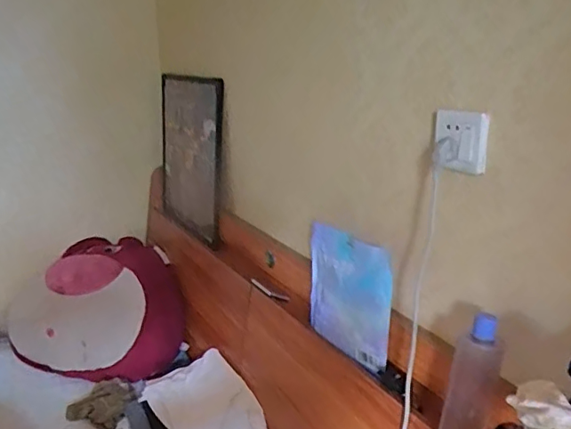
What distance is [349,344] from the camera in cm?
104.4

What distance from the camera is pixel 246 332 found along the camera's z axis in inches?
54.16

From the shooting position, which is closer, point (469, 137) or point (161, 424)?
point (469, 137)

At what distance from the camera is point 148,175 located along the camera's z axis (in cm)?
200.4

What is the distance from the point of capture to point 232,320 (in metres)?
1.49

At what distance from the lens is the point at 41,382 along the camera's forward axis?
1601 millimetres

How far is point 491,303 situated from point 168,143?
1365 mm

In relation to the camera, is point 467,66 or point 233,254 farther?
point 233,254

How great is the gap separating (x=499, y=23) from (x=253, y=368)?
38.33 inches

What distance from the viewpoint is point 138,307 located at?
1668 mm

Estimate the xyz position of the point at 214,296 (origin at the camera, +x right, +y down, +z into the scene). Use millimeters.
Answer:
(-204, 237, 1538)

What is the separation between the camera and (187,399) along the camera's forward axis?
4.532ft

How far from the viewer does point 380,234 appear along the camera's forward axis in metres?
0.96

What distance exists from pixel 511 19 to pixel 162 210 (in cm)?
163.7

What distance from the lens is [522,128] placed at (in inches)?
27.40

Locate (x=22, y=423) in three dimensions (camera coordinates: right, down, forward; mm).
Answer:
(-699, 555, 1419)

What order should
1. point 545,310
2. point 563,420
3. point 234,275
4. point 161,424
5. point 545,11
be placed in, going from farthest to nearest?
point 234,275
point 161,424
point 545,310
point 545,11
point 563,420

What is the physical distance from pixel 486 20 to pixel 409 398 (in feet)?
1.88

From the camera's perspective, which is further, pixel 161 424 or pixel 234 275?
pixel 234 275

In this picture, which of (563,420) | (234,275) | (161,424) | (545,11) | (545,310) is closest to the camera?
(563,420)

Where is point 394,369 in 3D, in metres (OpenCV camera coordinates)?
(0.193, 0.275, 0.946)

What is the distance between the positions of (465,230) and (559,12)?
12.57 inches

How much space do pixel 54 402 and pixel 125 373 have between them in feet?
0.67
